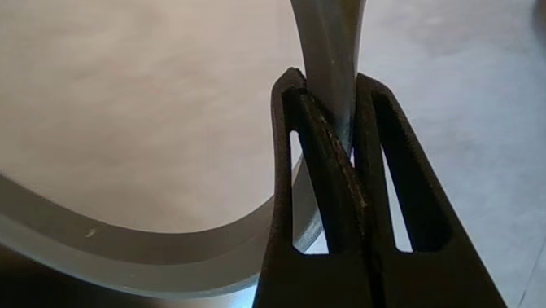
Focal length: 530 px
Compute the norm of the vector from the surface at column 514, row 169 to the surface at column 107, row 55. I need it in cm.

43.1cm.

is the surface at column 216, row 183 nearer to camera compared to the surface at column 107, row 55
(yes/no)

No.

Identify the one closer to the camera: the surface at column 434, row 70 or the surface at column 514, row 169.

The surface at column 434, row 70.

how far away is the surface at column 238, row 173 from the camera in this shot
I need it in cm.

55.9cm.

